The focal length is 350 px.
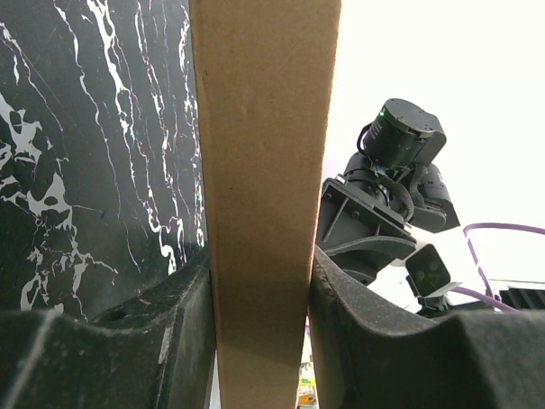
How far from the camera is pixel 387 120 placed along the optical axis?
0.34 metres

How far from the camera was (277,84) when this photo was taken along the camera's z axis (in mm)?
78

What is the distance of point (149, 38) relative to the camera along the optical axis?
290 millimetres

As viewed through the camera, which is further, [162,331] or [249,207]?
[249,207]

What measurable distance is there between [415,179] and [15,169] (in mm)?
354

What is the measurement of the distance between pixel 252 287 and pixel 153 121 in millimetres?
240

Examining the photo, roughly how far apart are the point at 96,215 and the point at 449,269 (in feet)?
0.99

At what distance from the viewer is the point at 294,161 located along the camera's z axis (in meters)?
0.09

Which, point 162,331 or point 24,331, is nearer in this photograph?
point 24,331

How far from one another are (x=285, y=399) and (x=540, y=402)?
0.13 metres

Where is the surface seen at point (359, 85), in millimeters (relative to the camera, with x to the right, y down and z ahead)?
(167, -228, 675)

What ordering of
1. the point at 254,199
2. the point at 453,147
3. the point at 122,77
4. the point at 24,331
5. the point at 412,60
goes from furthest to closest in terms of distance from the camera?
the point at 453,147
the point at 412,60
the point at 122,77
the point at 254,199
the point at 24,331

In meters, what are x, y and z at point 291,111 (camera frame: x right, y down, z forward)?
(0.004, -0.021, 0.081)

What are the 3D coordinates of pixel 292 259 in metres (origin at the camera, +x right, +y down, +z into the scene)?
(0.006, 0.016, 0.103)

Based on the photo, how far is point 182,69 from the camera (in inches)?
14.75

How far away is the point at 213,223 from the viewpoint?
0.314ft

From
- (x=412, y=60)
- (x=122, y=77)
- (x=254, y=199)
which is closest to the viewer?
(x=254, y=199)

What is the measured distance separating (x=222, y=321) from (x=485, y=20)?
0.71 metres

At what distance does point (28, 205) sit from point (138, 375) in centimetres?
14.6

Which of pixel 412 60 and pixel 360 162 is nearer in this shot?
pixel 360 162

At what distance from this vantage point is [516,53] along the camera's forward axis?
62.7 cm

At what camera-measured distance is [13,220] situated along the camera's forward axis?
0.15 metres

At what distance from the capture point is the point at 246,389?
13.7 centimetres
